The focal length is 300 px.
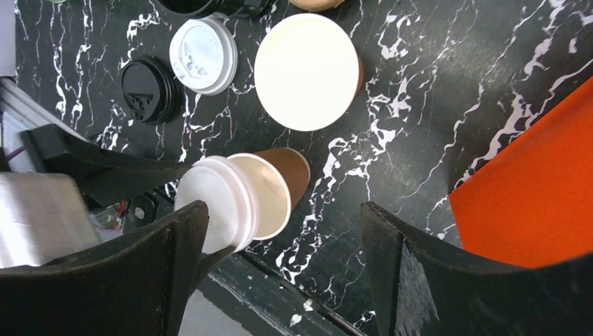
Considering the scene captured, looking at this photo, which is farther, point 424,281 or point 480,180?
point 480,180

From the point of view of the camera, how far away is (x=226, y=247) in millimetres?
249

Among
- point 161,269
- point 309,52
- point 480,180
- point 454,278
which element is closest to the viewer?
point 454,278

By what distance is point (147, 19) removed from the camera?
0.394 meters

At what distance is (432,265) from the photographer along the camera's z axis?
0.071 m

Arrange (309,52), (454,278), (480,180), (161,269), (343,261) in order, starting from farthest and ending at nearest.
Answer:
1. (343,261)
2. (480,180)
3. (309,52)
4. (161,269)
5. (454,278)

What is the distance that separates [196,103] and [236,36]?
4.12 inches

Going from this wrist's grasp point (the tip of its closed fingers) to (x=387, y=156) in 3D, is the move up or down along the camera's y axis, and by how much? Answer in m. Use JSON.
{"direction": "up", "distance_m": 0.033}

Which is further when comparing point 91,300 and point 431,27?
point 431,27

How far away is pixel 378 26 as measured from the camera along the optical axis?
0.292 metres

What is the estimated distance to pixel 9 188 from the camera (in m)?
0.101

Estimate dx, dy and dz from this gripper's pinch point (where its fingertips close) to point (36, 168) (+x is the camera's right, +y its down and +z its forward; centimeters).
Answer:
(-12.9, -1.9, 0.8)

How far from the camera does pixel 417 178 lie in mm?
317

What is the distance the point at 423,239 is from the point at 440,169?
240mm

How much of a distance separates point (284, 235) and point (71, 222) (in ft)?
1.009

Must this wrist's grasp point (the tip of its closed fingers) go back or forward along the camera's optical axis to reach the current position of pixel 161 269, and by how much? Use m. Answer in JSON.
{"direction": "back", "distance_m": 0.052}

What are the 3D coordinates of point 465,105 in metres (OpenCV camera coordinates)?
(0.158, -0.062, 0.282)

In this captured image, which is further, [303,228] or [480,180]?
[303,228]

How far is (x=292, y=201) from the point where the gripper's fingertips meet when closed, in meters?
0.131

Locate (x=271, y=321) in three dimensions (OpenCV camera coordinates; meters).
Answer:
(-0.039, 0.229, 0.459)

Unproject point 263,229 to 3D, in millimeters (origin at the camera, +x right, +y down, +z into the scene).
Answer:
(-31, 54, 281)

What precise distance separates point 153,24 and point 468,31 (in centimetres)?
36.8

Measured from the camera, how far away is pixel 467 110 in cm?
28.3

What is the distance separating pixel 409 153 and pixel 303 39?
0.530 ft

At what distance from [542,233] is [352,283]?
25.6 centimetres

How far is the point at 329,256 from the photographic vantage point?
1.267 feet

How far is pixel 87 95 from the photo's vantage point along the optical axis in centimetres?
47.8
